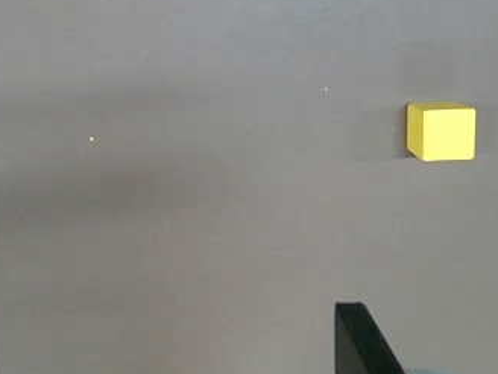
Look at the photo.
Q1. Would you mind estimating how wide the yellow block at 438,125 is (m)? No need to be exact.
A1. Around 0.06m.

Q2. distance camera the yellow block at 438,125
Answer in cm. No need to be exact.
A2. Around 56cm.

